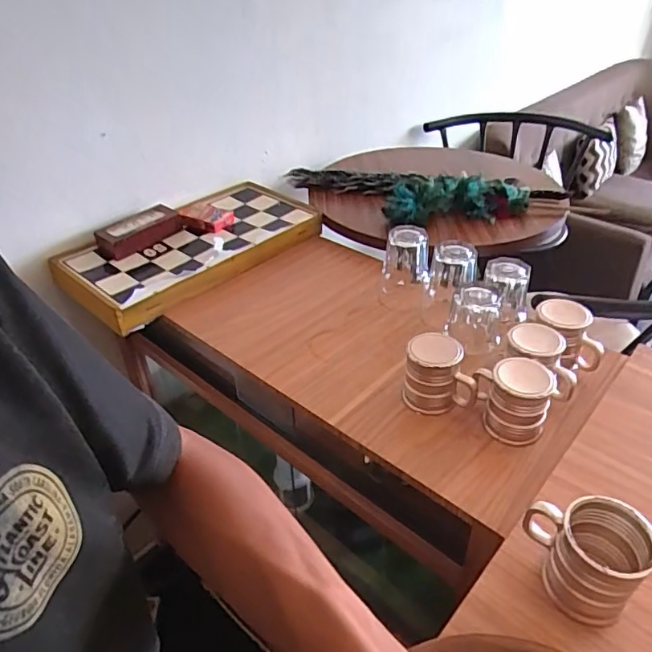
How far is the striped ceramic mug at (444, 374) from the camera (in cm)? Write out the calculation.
Endpoints: (437, 332), (437, 415)
Actual size ~ 11.4 cm
Size in the image = 415 - 332 = 83 px
Focal length ~ 530 px
Depth = focal length * actual size / size in the image = 530 * 11.4 / 83 = 72.8 cm
